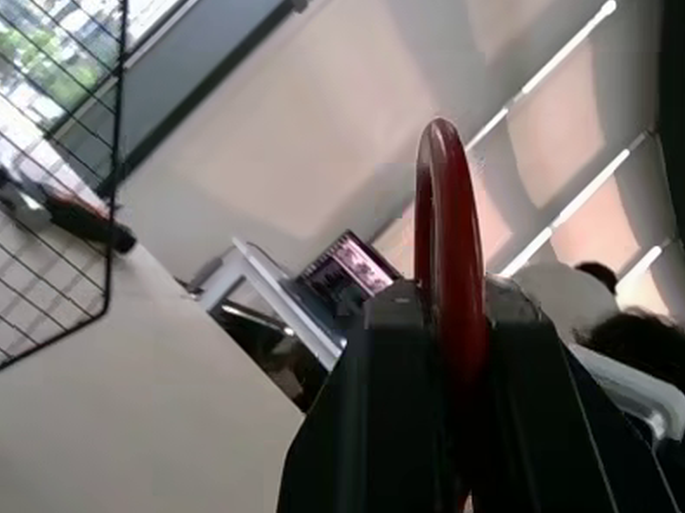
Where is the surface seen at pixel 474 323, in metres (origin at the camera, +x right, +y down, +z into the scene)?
(0.015, 0.007, 0.075)

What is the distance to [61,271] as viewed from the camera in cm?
49.8

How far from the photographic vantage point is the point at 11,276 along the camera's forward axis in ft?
1.408

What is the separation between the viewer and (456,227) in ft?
0.257

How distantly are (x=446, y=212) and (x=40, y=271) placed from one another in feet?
1.461

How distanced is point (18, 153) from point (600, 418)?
0.628 metres

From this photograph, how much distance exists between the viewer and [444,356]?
0.246 feet

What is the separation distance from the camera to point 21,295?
41.6 centimetres

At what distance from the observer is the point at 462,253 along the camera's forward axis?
0.252 ft

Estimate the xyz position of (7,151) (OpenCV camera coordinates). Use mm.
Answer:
(-285, -90, 596)

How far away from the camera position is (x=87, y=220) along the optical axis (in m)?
0.594

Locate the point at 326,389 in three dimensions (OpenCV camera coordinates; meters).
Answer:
(-0.002, 0.014, 0.074)

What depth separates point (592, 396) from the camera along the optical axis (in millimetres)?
71

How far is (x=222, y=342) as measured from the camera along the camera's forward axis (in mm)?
660
